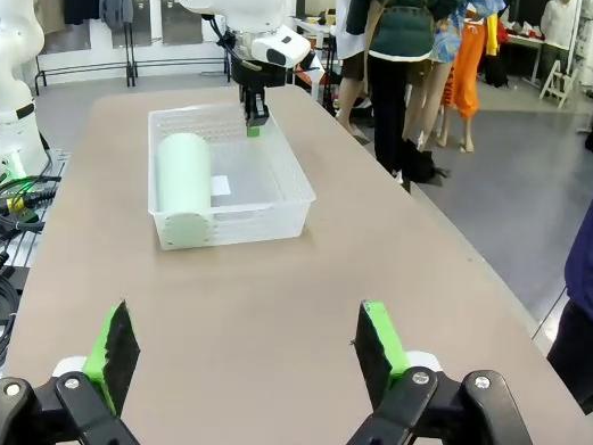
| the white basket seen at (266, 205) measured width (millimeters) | 208 |
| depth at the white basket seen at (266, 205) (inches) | 20.0 |
